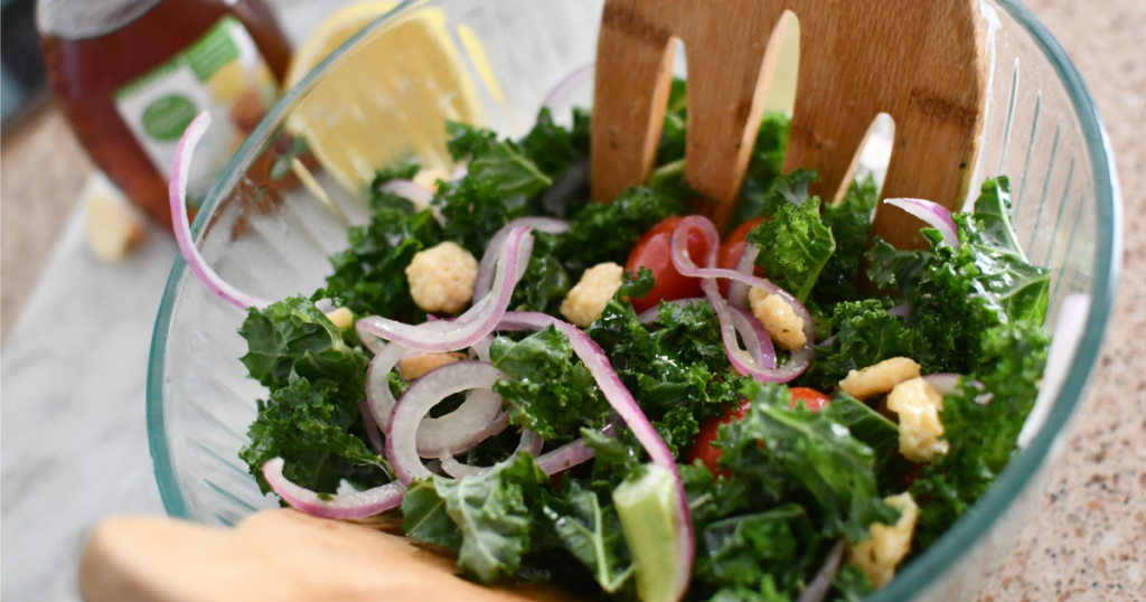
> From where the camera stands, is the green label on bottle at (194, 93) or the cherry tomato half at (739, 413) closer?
cherry tomato half
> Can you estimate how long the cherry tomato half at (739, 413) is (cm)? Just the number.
3.4
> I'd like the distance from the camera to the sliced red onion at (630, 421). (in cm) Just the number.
24.0
